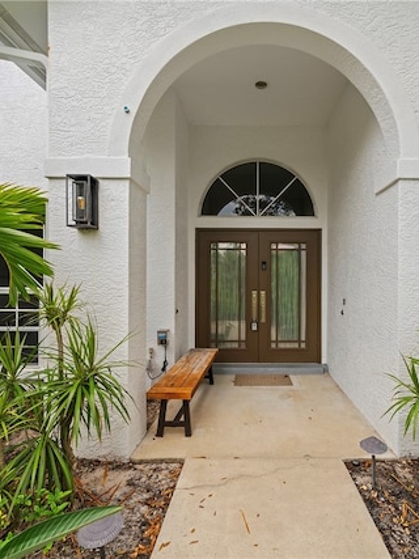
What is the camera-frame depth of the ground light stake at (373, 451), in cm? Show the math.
Edge pixels: (361, 440), (375, 487)
True span across the view ≈ 38.1 cm
Apparent span = √((375 − 361)² + (487 − 440)²) = 49 px
Focal length ≈ 320 px
Depth = focal length × true span ÷ apparent span = 320 × 38.1 ÷ 49 = 248.8 cm
